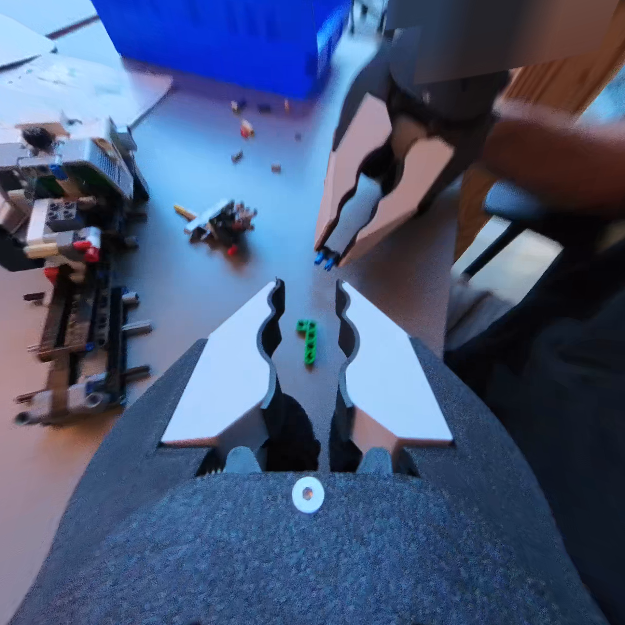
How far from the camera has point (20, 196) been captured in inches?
6.43

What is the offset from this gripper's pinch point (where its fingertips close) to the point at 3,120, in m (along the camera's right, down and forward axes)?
(-0.309, -0.177, 0.110)

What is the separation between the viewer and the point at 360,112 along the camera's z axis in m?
0.169

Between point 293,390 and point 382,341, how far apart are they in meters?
0.098

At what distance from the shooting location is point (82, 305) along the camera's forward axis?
0.532 feet

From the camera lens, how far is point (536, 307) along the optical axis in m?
0.284

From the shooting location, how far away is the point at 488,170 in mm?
287

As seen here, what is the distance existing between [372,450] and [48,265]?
0.225 m

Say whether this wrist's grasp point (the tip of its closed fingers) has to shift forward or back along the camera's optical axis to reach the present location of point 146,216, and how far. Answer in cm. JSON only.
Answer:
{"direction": "forward", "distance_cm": 7.8}

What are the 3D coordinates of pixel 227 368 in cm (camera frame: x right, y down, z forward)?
(-2.7, 1.8, 8.2)

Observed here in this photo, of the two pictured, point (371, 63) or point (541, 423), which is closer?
point (371, 63)

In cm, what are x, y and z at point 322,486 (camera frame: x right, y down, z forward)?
(0.2, 3.4, 5.2)

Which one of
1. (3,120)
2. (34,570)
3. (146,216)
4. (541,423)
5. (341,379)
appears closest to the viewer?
(341,379)

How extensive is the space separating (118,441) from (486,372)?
0.299 m

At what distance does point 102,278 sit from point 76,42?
43.0 cm

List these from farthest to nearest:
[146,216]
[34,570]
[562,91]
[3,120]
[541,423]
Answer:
[562,91] → [3,120] → [146,216] → [541,423] → [34,570]

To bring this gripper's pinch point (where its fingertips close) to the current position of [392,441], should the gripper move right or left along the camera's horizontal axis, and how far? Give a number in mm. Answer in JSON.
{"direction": "right", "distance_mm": 19}

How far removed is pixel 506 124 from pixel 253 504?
1.178 feet

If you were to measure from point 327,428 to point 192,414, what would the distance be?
116 mm

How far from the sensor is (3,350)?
167 mm

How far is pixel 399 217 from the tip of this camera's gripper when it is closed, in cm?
7.8

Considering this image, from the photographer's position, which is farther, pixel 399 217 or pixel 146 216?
pixel 146 216

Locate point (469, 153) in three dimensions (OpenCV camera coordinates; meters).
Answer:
(0.100, -0.102, 0.167)

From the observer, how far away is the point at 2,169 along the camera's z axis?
0.157 metres

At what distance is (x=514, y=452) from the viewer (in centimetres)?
6.1

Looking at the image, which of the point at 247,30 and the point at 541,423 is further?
the point at 247,30

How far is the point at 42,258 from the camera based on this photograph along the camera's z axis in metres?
0.160
